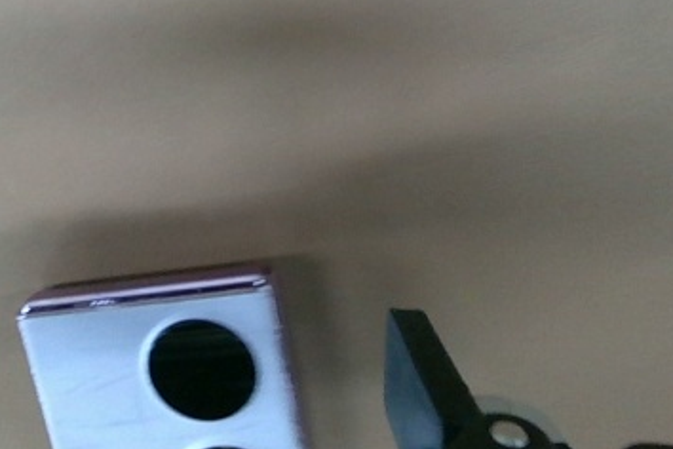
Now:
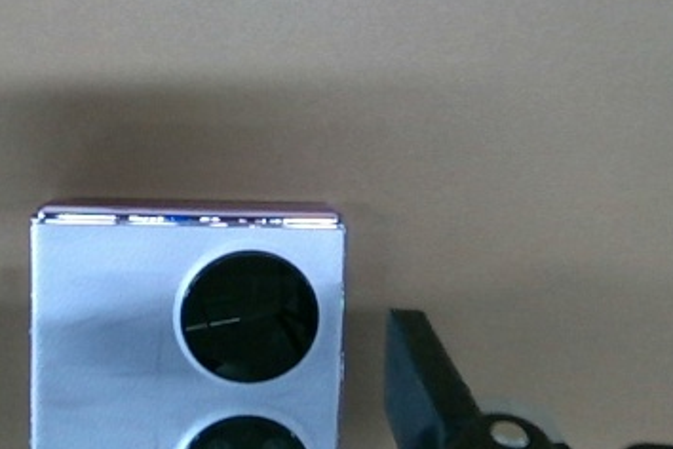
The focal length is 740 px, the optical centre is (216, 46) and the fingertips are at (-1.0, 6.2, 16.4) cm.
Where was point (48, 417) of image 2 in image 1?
out of view
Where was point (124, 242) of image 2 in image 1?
[92, 324]
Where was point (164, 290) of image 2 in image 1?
[132, 356]
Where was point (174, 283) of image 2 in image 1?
[138, 350]
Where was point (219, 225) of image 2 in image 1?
[164, 302]
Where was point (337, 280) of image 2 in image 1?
[269, 334]
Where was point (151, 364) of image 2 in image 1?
[135, 414]
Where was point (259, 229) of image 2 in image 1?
[196, 301]
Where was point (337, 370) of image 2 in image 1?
[285, 404]
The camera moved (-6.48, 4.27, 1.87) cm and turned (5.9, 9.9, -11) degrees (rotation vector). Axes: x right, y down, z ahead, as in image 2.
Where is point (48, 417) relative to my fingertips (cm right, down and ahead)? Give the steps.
Same point in image 1: out of view, so can't triangulate
Depth by eye ≈ 17.3 cm
Right of the camera = (x − centre x) × depth / focal length = (48 − 216) × 17.3 / 740 = -3.9 cm
Down from the camera = (y − centre y) × depth / focal length = (417 − 46) × 17.3 / 740 = 8.7 cm
From the fingertips = (right, down, depth) − fingertips = (-3.9, 8.7, 17.3) − (-1.0, 6.2, 16.4) = (-2.9, 2.5, 0.9) cm
Between the fingers? no
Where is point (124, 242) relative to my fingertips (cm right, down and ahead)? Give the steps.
Same point in image 1: (92, 324)
Lens distortion: small
Corrected for the turn = (92, 324) rotated by (-5.9, -9.9, 11) degrees = (-118, 387)
Shift in x = -118 − 124 = -242 px
Pixels from centre = -118 − 216 = -334 px
Depth = (focal length × move right − pixels from centre × move ahead) / shift = (740 × (-6.48) − (-334) × 1.87) / (-242) = (-4795.2 − (-624.58)) / (-242) = -4170.62 / (-242) = 17.2 cm
Right of the camera = (x − centre x) × depth / focal length = (124 − 216) × 17.2 / 740 = -2.1 cm
Down from the camera = (y − centre y) × depth / focal length = (242 − 46) × 17.2 / 740 = 4.6 cm
From the fingertips = (right, down, depth) − fingertips = (-2.1, 4.6, 17.2) − (-1.0, 6.2, 16.4) = (-1.1, -1.6, 0.8) cm
Between the fingers? maybe
